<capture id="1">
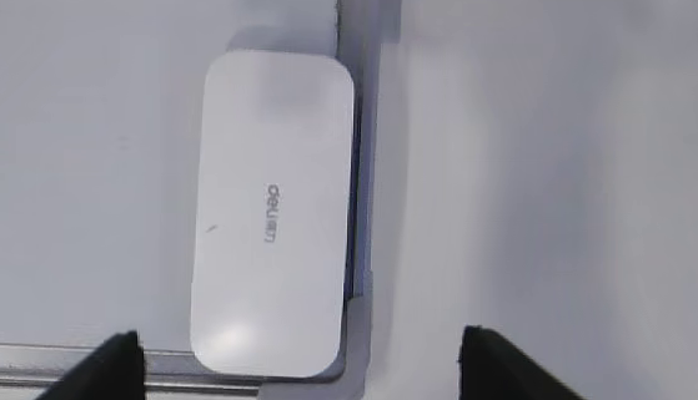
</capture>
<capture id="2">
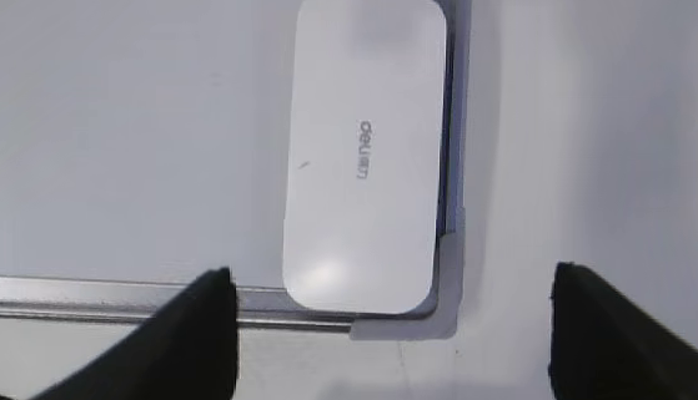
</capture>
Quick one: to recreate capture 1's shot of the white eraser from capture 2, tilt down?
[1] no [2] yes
[1] no
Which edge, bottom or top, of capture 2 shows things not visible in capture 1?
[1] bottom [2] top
[1] bottom
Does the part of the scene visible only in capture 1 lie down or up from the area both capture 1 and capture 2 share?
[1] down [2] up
[2] up
